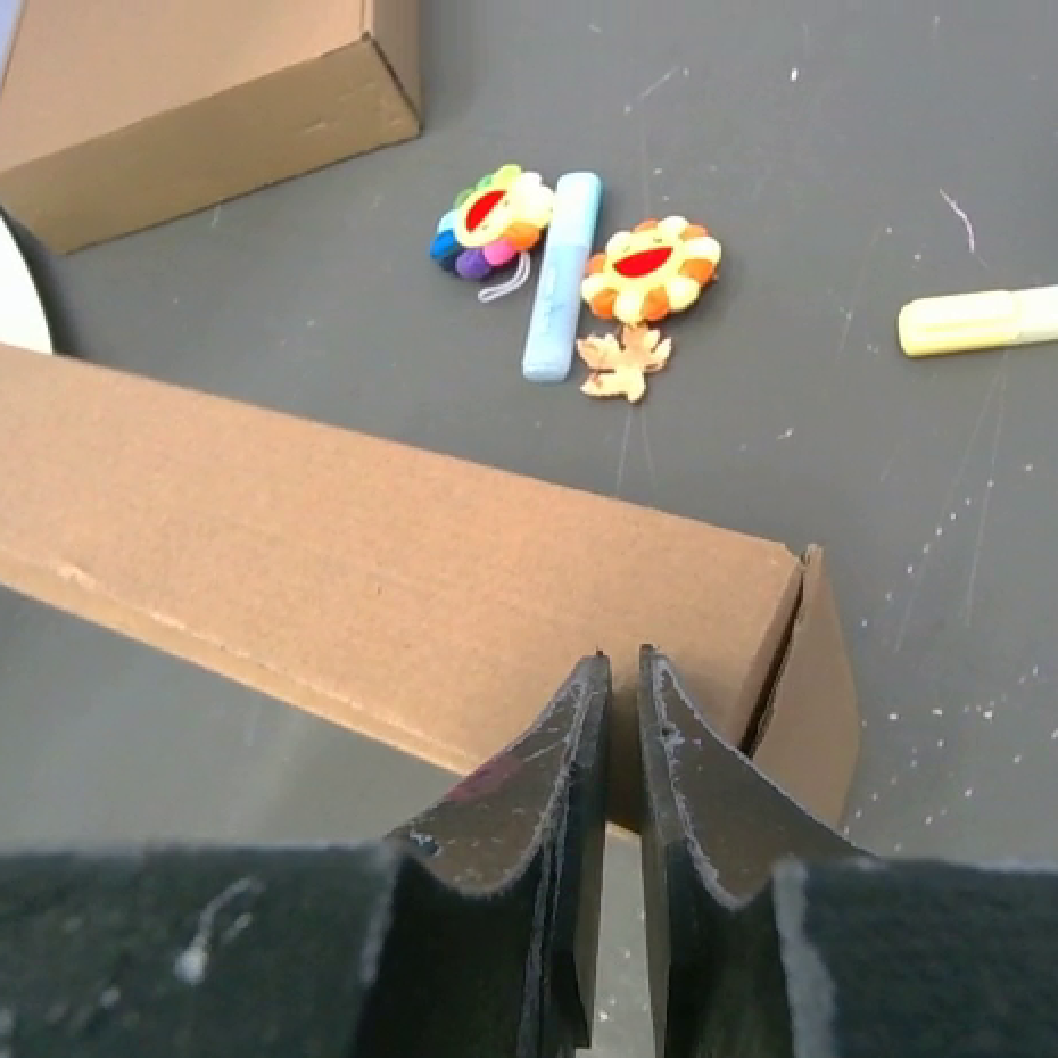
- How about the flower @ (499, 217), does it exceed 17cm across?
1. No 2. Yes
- 1
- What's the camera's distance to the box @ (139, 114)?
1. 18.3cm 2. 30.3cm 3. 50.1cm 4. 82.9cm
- 3
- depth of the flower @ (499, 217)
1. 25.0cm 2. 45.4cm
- 2
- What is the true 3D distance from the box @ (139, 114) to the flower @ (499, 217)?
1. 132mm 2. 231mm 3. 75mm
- 2
